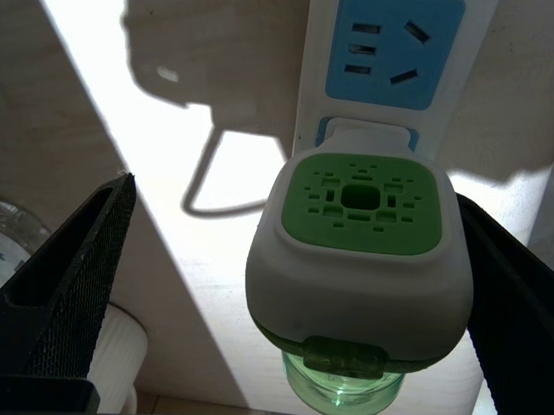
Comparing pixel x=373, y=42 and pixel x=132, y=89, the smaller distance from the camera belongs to pixel x=373, y=42.
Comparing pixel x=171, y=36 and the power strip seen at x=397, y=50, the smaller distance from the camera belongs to the power strip seen at x=397, y=50.
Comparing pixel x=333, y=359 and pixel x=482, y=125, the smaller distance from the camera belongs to pixel x=333, y=359.
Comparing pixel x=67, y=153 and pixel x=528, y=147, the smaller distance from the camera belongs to pixel x=528, y=147.
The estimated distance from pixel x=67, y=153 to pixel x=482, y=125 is 0.201 m.
